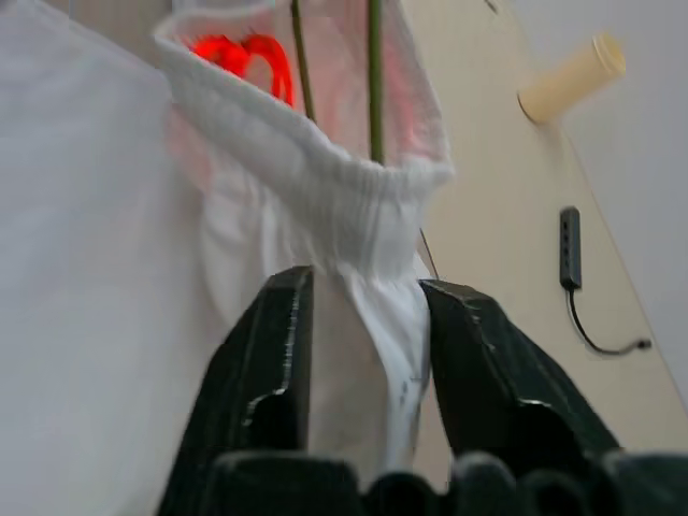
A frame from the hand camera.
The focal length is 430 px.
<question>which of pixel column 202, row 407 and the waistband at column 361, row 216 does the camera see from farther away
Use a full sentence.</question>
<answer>Of pixel column 202, row 407 and the waistband at column 361, row 216, the one farther from the camera is the waistband at column 361, row 216.</answer>
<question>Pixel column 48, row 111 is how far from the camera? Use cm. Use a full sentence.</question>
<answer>Along the camera's viewing axis, pixel column 48, row 111 is 22.1 cm out.</answer>
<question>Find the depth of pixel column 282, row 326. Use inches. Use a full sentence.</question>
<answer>From where the picture was taken, pixel column 282, row 326 is about 2.7 in away.</answer>
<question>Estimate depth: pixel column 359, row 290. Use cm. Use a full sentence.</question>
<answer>The range from the camera to pixel column 359, row 290 is 8.6 cm.</answer>
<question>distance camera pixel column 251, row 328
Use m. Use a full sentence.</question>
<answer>Along the camera's viewing axis, pixel column 251, row 328 is 0.070 m out.</answer>
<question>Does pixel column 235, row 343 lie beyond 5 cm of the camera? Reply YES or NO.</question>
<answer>YES</answer>
